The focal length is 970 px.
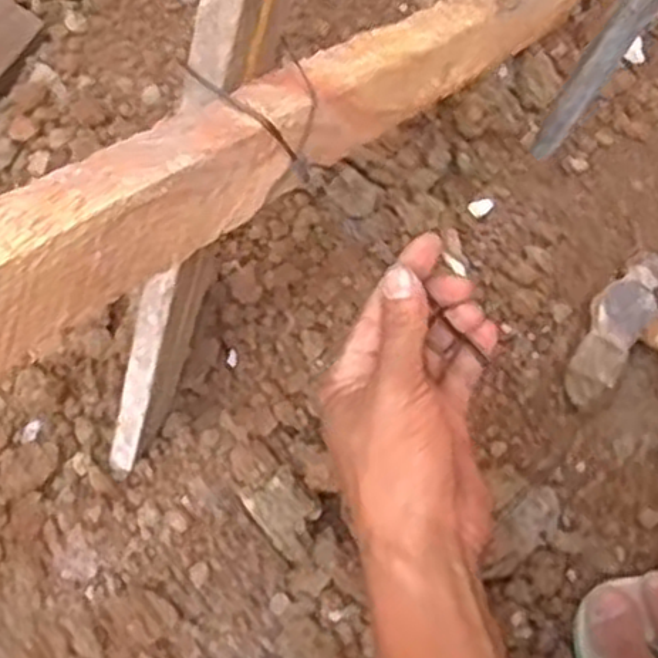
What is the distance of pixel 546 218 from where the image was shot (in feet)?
2.343

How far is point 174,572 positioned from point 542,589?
233mm

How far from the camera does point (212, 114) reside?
40.1 centimetres

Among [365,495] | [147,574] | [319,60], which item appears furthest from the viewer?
[147,574]

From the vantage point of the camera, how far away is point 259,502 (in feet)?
2.116

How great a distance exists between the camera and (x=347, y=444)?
0.438 metres

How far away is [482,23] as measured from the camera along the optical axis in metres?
0.596

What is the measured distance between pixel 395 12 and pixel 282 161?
0.395 metres

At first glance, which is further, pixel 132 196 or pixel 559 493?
pixel 559 493

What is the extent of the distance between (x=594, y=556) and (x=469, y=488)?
9.49 inches

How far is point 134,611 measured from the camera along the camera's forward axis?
60.9 cm

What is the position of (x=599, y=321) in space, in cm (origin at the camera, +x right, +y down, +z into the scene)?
(18.2, -0.6, 66.6)

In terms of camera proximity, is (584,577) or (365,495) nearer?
(365,495)

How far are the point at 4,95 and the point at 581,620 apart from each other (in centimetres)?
55.3

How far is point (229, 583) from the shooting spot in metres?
0.639

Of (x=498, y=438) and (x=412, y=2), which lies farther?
(x=412, y=2)

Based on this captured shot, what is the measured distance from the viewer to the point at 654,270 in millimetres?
675

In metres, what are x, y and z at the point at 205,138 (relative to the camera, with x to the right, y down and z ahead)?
(-0.050, -0.077, 0.385)

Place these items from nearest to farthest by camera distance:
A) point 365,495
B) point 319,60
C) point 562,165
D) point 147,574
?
point 365,495 < point 319,60 < point 147,574 < point 562,165

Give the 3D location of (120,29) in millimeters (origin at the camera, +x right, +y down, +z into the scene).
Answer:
(-172, -246, 767)

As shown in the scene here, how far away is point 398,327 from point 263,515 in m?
0.239

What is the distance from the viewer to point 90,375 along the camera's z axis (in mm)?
678

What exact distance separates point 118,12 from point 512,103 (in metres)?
0.327
